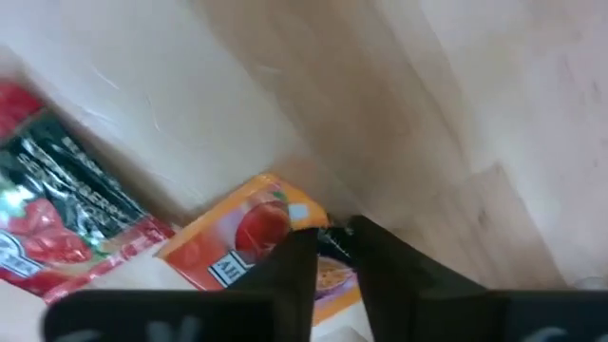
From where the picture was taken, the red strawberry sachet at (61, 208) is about 4 inches away.
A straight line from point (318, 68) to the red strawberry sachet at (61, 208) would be 4 inches long.
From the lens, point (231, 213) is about 4 inches away.
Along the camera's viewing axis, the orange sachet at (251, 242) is 4 inches out.
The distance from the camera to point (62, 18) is 3 inches.
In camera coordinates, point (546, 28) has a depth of 3 inches.
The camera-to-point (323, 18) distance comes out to 3 inches.
